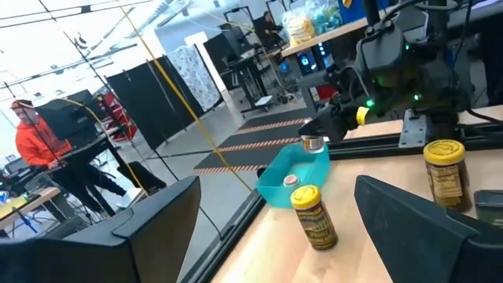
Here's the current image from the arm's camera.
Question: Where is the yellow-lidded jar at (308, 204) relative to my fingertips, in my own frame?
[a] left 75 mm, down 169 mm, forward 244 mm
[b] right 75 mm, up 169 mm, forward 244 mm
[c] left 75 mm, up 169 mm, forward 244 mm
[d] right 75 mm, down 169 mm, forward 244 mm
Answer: d

